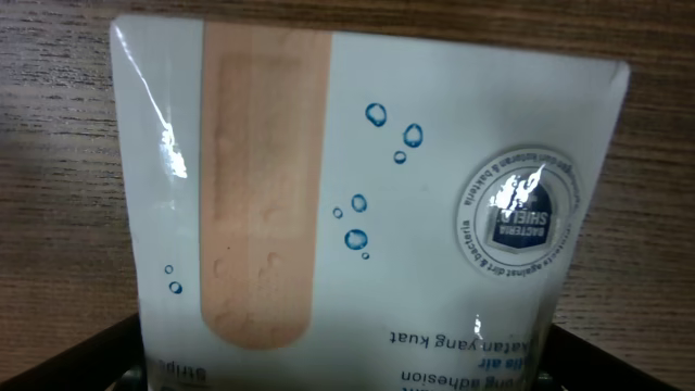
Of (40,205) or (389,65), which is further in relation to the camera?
(40,205)

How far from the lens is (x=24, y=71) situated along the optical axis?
93 millimetres

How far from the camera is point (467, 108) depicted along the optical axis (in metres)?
0.055

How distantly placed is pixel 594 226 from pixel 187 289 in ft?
0.371

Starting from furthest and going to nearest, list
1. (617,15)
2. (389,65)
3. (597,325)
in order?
1. (597,325)
2. (617,15)
3. (389,65)

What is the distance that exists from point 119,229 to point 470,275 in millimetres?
98

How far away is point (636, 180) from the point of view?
0.338 ft

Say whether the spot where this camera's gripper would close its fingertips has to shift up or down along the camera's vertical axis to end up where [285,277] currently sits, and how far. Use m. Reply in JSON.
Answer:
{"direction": "up", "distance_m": 0.020}

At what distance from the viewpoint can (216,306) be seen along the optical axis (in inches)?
2.49

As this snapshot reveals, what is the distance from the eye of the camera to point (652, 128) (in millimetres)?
100

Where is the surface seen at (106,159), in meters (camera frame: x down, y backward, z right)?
(-0.010, -0.099, -0.067)

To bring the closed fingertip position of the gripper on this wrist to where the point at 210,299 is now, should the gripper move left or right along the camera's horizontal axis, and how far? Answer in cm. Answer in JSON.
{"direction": "left", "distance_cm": 2.4}

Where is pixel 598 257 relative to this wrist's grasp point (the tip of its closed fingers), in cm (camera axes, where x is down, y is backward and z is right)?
(-1.5, -1.4, 7.9)

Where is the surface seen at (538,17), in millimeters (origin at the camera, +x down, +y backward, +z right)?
(-47, -93, 51)

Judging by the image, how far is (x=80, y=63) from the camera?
0.305 feet

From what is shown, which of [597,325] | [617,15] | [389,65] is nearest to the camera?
[389,65]

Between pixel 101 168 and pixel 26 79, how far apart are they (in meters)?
0.029

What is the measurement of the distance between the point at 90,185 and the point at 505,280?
110 millimetres

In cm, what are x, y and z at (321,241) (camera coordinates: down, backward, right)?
(0.8, -6.0, -0.4)

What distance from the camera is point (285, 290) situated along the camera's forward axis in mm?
62

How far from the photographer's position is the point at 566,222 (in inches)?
2.33

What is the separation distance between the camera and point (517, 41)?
94mm

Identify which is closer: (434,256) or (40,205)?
(434,256)

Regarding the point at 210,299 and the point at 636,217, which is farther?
the point at 636,217

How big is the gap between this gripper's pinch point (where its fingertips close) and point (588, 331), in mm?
83

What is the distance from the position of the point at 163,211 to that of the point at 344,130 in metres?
0.034

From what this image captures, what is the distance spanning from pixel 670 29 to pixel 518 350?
0.096 metres
